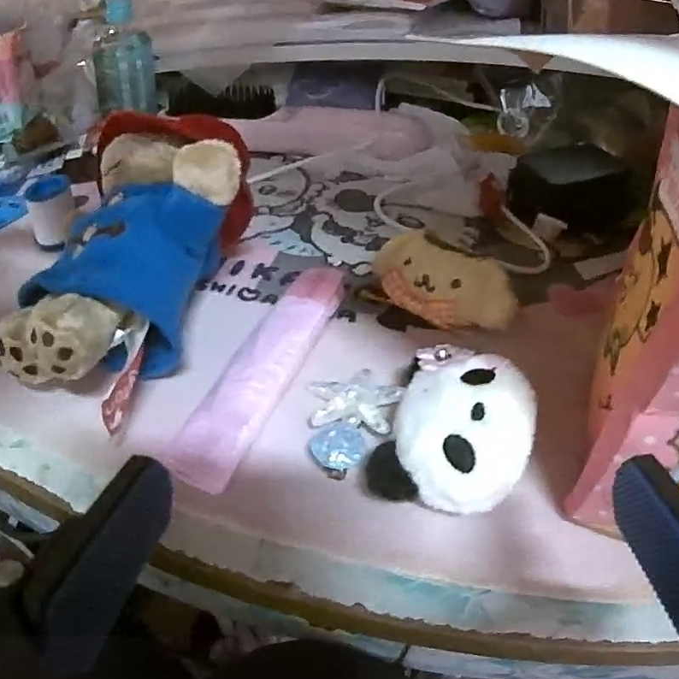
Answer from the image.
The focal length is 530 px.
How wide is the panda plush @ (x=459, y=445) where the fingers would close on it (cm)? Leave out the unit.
4.6

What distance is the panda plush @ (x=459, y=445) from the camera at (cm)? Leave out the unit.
15.7

